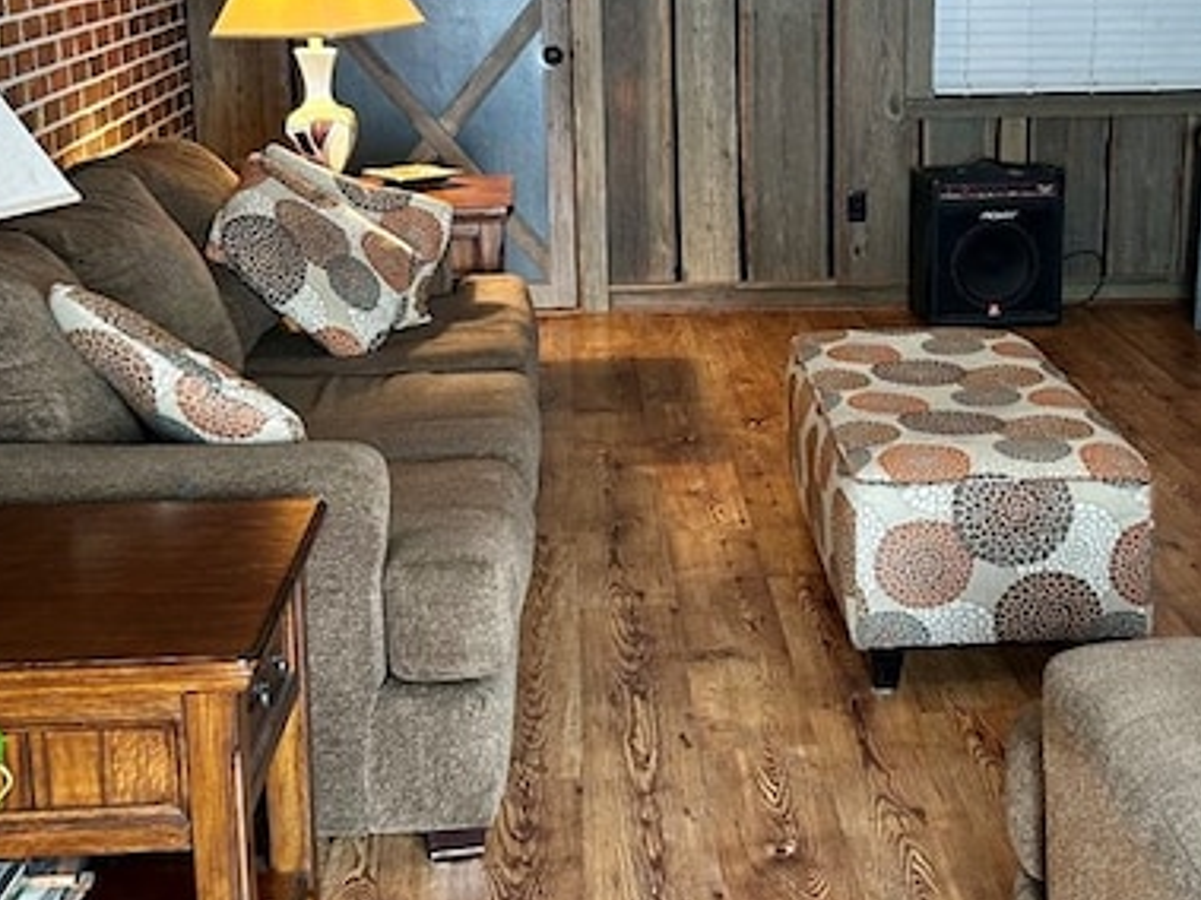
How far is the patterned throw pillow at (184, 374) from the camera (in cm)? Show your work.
Edge pixels: (48, 295), (303, 438)
Real span ~ 43.4 cm
Apparent span = sqrt((303 - 48)**2 + (438 - 295)**2) = 292 px
Focal length ~ 1970 px
Distance = focal length * real span / apparent span = 1970 * 43.4 / 292 = 292.8 cm
